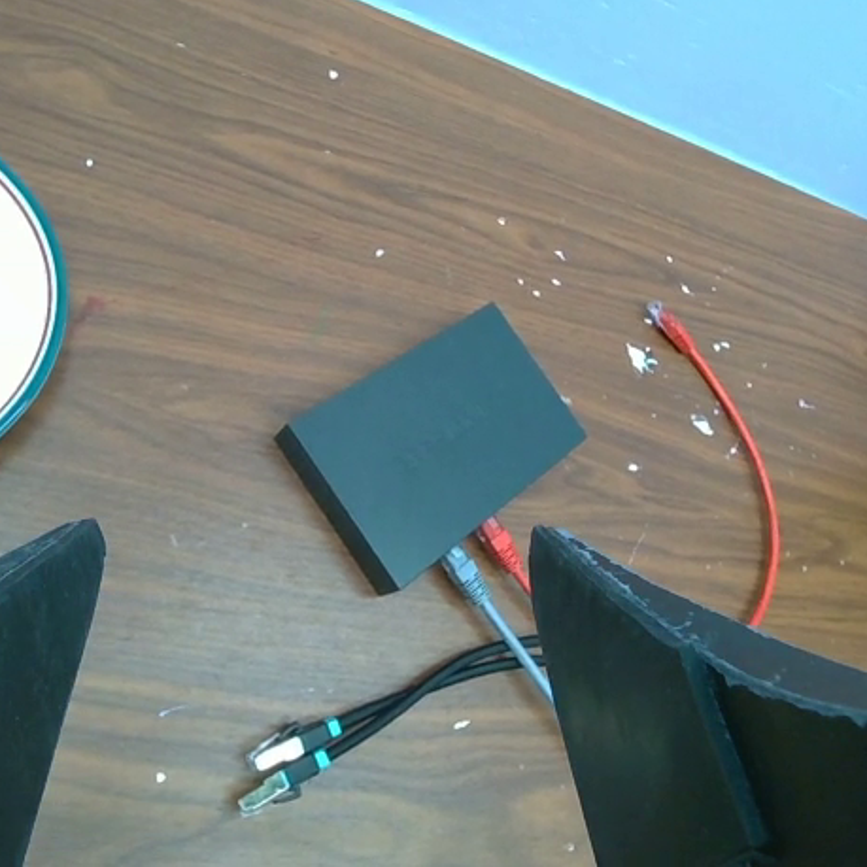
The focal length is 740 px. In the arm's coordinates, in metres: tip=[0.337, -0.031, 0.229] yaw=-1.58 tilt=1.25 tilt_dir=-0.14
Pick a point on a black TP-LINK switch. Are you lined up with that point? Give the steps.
Black TP-LINK switch: pixel (424, 450)
Where the gripper would land, going straight down: (161, 640)
Gap right in the picture: about 0.124 m
Gap up in the picture: about 0.098 m
Picture right, in the arm's axes = (cos(yaw), sin(yaw)) = (cos(-1.58), sin(-1.58)) = (-0.009, -1.000)
Picture up, in the arm's axes = (-sin(yaw), cos(yaw)) = (1.000, -0.009)
Move = gap right * picture right + gap up * picture up = 0.124 * (-0.009, -1.000) + 0.098 * (1.000, -0.009) = (0.097, -0.125) m
Target = tip + move = (0.337, -0.031) + (0.097, -0.125) = (0.434, -0.156) m
Distance to move = sqrt(0.097^2 + (-0.125)^2) = 0.158 m
Lined up (within 0.02 m)? 0.158 >= 0.02, so no
